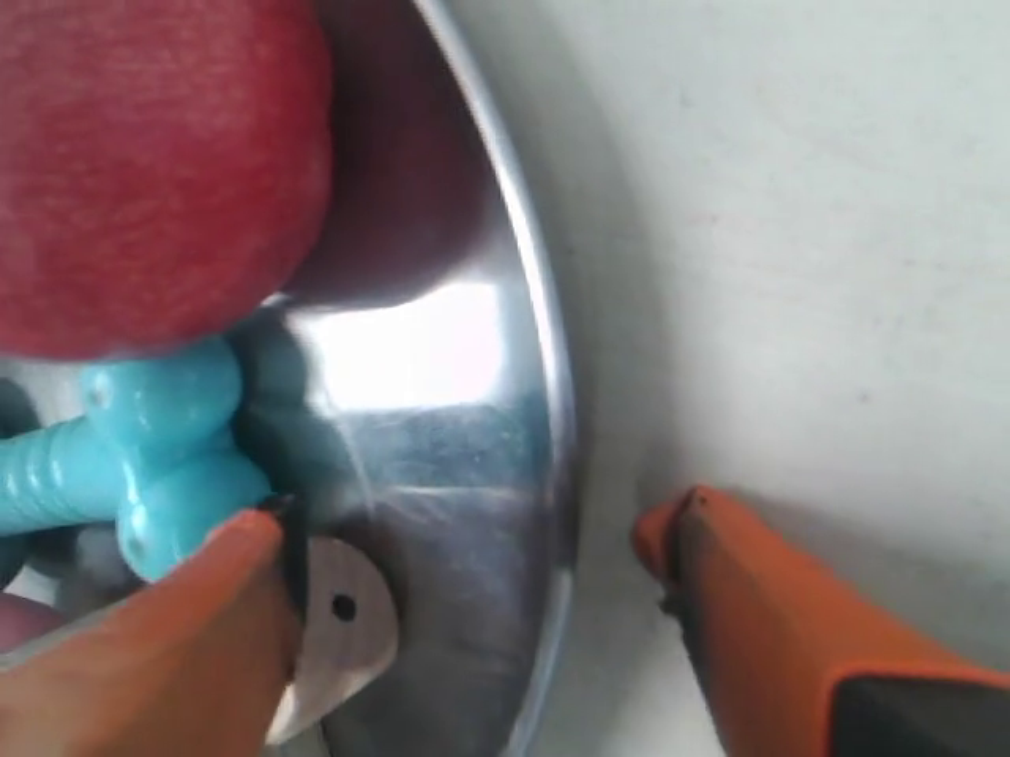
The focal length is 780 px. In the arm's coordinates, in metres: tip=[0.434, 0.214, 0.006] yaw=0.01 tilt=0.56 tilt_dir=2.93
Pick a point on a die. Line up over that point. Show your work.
Die: at (340, 633)
Going straight down, the gripper lands at: (519, 540)
Error right in the picture ≈ -0.024 m
Error up in the picture ≈ -0.017 m
Picture right, in the arm's axes = (cos(yaw), sin(yaw)) = (cos(0.01), sin(0.01)) = (1.000, 0.010)
Picture up, in the arm's axes = (-sin(yaw), cos(yaw)) = (-0.010, 1.000)
Move = error right × picture right + error up × picture up = -0.024 × (1.000, 0.010) + (-0.017) × (-0.010, 1.000) = (-0.024, -0.017) m
Goal = tip + move = (0.434, 0.214) + (-0.024, -0.017) = (0.410, 0.197) m
Distance to move = √((-0.024)² + (-0.017)²) = 0.029 m
Lined up already (within 0.02 m)? 0.029 ≥ 0.02, so no
